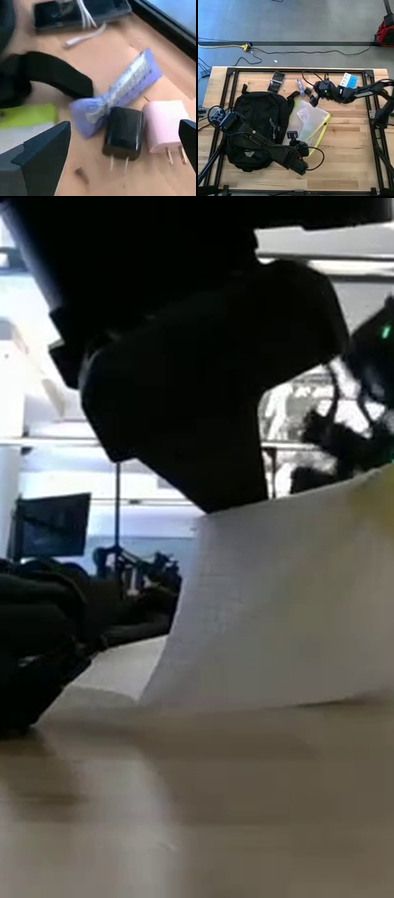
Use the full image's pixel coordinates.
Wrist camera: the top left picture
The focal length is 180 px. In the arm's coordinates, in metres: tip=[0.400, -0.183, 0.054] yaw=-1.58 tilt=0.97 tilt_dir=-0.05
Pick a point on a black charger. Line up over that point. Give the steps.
Black charger: pixel (123, 130)
Where the gripper would land: (120, 154)
Offset right in the image ≈ 0.002 m
Offset up in the image ≈ 0.017 m
Image right, in the arm's axes = (cos(yaw), sin(yaw)) = (cos(-1.58), sin(-1.58)) = (-0.009, -1.000)
Image up, in the arm's axes = (-sin(yaw), cos(yaw)) = (1.000, -0.009)
Move = offset right × image right + offset up × image up = 0.002 × (-0.009, -1.000) + 0.017 × (1.000, -0.009) = (0.017, -0.002) m
New position = tip + move = (0.400, -0.183) + (0.017, -0.002) = (0.417, -0.185) m
Distance to move = √(0.017² + (-0.002)²) = 0.017 m
Lined up already (within 0.02 m)? 0.017 < 0.02, so yes
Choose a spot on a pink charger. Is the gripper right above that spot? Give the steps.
Pink charger: pixel (164, 125)
Where the gripper would land: (120, 154)
Offset right in the image ≈ 0.039 m
Offset up in the image ≈ 0.022 m
Image right, in the arm's axes = (cos(yaw), sin(yaw)) = (cos(-1.58), sin(-1.58)) = (-0.009, -1.000)
Image up, in the arm's axes = (-sin(yaw), cos(yaw)) = (1.000, -0.009)
Move = offset right × image right + offset up × image up = 0.039 × (-0.009, -1.000) + 0.022 × (1.000, -0.009) = (0.022, -0.039) m
New position = tip + move = (0.400, -0.183) + (0.022, -0.039) = (0.422, -0.222) m
Distance to move = √(0.022² + (-0.039)²) = 0.045 m
Lined up (within 0.02 m)? 0.045 ≥ 0.02, so no
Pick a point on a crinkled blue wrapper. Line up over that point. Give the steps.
Crinkled blue wrapper: pixel (118, 93)
Where the gripper would land: (120, 154)
Offset right in the image ≈ -0.002 m
Offset up in the image ≈ 0.057 m
Image right, in the arm's axes = (cos(yaw), sin(yaw)) = (cos(-1.58), sin(-1.58)) = (-0.009, -1.000)
Image up, in the arm's axes = (-sin(yaw), cos(yaw)) = (1.000, -0.009)
Move = offset right × image right + offset up × image up = -0.002 × (-0.009, -1.000) + 0.057 × (1.000, -0.009) = (0.057, 0.001) m
New position = tip + move = (0.400, -0.183) + (0.057, 0.001) = (0.457, -0.182) m
Distance to move = √(0.057² + 0.001²) = 0.057 m
Lined up already (within 0.02 m)? 0.057 ≥ 0.02, so no
